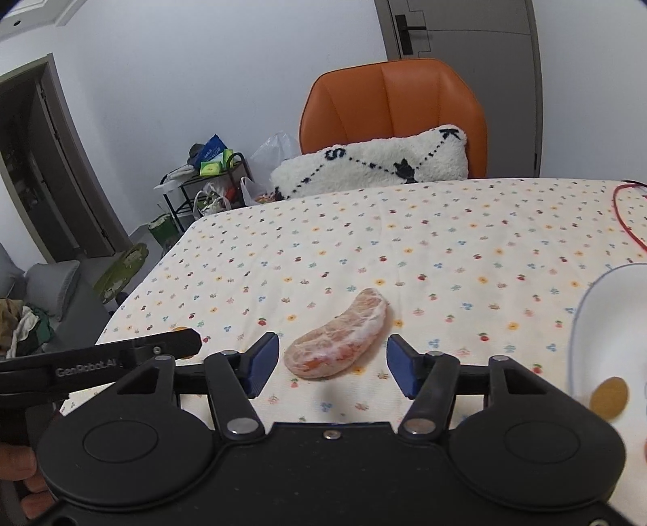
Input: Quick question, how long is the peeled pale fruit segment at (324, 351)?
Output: 8.0 centimeters.
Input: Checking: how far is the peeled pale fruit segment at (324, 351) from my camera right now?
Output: 18.9 centimeters.
